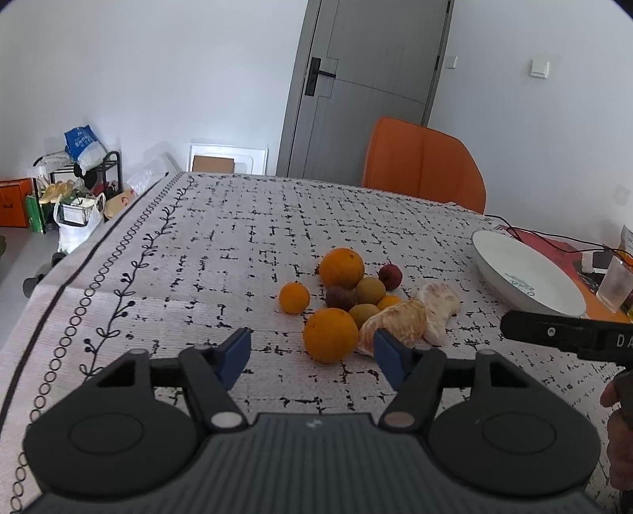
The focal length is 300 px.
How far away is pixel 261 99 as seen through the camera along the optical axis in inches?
57.34

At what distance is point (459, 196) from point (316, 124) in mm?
1034

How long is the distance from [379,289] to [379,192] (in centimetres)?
36.5

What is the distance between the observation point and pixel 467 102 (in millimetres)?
1256

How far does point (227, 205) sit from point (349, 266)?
215mm

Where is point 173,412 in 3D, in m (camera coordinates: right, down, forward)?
(-0.033, 0.035, 0.058)

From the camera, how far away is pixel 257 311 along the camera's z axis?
230 mm

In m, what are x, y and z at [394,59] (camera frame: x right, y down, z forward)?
(0.479, -1.224, 1.403)

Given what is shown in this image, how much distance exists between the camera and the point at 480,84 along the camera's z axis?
1.131 meters

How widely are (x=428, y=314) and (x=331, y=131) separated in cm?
160.4

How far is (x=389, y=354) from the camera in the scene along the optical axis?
0.113 m

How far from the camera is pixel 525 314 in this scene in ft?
0.482

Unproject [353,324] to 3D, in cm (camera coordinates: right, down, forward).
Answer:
(2.6, 4.1, 19.5)

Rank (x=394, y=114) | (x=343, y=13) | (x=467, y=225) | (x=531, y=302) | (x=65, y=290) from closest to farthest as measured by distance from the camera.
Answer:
(x=65, y=290) → (x=531, y=302) → (x=467, y=225) → (x=343, y=13) → (x=394, y=114)

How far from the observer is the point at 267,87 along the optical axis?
4.661 ft

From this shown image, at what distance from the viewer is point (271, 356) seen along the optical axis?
19.7 centimetres

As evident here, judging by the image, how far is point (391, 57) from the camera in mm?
1393

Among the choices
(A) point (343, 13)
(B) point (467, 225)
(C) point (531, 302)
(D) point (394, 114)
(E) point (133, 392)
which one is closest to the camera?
(E) point (133, 392)

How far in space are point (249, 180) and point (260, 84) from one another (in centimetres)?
126.9

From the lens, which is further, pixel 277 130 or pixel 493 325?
pixel 277 130

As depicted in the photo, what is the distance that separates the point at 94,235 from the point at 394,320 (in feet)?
1.078

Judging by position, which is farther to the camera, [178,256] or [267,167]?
[267,167]

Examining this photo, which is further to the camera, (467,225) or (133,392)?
(467,225)
